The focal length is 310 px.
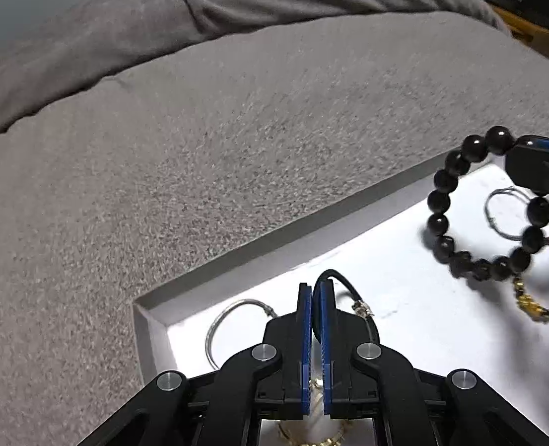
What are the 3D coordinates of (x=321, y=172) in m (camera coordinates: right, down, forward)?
(0.037, -0.040, 0.234)

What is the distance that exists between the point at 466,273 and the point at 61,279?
0.996 ft

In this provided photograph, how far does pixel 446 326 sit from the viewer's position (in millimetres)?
145

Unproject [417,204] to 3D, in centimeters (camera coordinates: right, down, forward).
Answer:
(9.9, -1.3, 19.7)

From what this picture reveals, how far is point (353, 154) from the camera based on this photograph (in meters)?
0.24

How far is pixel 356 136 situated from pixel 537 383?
0.24 metres

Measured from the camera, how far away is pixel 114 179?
0.27m

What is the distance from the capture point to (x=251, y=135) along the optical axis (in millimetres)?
278

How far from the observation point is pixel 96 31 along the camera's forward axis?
44.6 cm

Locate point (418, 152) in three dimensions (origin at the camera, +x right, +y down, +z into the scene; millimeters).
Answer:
(121, -60, 235)

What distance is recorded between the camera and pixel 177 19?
458 mm

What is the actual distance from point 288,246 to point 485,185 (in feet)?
0.54

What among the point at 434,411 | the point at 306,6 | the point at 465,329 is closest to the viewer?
the point at 434,411

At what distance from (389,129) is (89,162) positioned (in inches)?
12.81

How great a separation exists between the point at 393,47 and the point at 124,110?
400 millimetres

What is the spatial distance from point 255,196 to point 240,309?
0.09 meters

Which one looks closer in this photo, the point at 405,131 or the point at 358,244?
the point at 358,244

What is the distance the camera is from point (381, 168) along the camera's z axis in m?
0.23

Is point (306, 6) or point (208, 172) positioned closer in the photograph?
point (208, 172)

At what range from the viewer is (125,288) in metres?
0.20

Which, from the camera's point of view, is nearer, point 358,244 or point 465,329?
point 465,329

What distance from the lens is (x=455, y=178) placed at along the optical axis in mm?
142

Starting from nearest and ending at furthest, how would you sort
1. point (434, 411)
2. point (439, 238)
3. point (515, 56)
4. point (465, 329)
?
point (434, 411) → point (465, 329) → point (439, 238) → point (515, 56)
